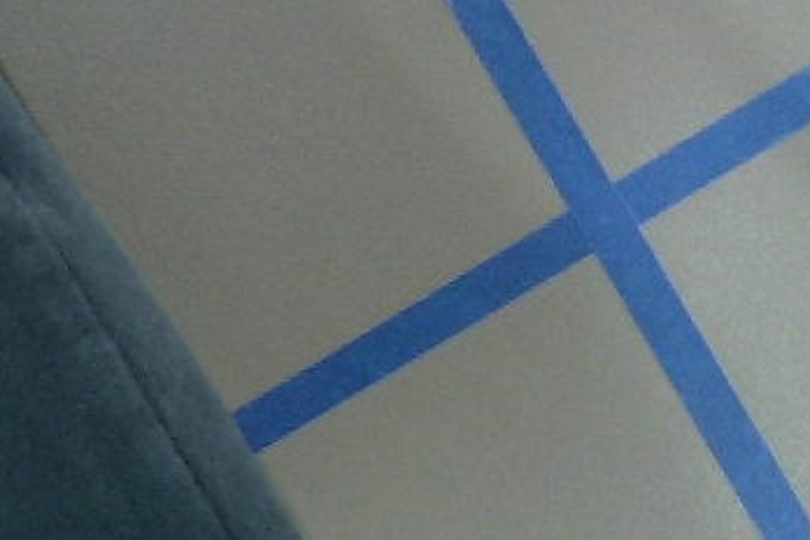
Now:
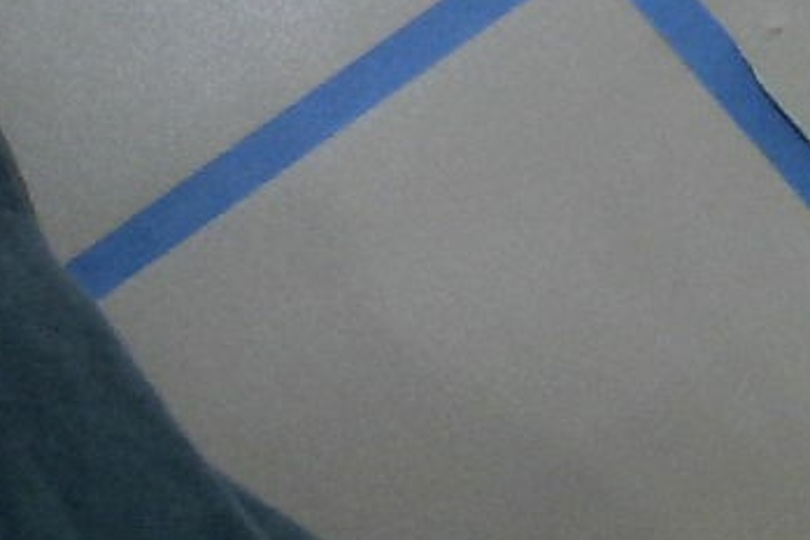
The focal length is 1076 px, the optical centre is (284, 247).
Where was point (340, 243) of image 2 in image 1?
out of view
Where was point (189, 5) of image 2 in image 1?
out of view
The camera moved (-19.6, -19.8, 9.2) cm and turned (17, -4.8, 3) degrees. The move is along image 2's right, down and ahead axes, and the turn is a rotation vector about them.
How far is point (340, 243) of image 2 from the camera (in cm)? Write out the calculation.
Same point in image 1: out of view, so can't triangulate
Estimated depth ≈ 20.3 cm
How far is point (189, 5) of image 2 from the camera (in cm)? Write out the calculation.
Same point in image 1: out of view, so can't triangulate
Estimated depth ≈ 21.9 cm
